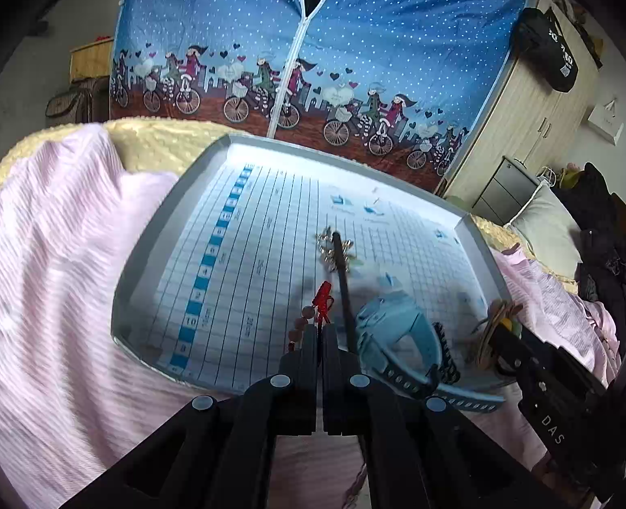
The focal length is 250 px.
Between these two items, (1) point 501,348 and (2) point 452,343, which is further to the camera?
(2) point 452,343

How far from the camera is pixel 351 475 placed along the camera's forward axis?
102 millimetres

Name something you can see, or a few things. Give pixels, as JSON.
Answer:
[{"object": "red cord bracelet", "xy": [322, 300]}]

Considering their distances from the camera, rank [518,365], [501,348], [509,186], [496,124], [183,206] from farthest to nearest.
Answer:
[509,186] → [496,124] → [183,206] → [501,348] → [518,365]

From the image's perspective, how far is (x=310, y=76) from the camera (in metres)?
0.66

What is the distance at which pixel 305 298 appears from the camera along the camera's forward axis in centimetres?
17.9

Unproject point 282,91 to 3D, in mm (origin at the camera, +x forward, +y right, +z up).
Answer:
(698, -102, 545)

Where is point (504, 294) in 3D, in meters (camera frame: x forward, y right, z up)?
(0.230, 0.228, -0.045)

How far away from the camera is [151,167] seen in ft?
0.71

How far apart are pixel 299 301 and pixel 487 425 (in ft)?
0.66

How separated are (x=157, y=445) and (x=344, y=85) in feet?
2.94

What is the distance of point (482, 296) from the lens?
253mm

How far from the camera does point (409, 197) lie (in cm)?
30.6

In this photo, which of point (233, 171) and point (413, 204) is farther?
point (413, 204)

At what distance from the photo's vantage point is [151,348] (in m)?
0.12

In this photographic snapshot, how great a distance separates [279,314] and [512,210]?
1.17 m

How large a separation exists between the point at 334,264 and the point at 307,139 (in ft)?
2.49

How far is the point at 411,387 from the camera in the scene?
0.369 ft
